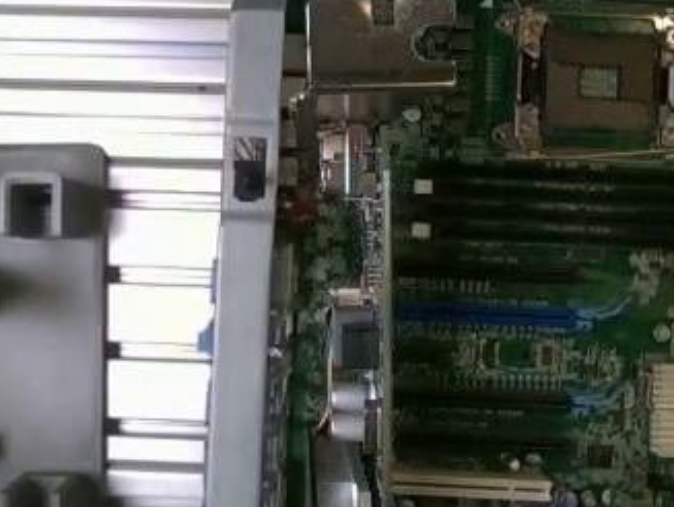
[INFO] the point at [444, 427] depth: 40 cm
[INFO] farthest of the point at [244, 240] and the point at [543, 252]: The point at [543, 252]
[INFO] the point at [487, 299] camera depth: 40 cm
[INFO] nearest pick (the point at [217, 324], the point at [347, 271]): The point at [217, 324]
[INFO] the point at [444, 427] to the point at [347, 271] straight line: 9 cm
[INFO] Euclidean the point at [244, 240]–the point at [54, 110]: 22 cm
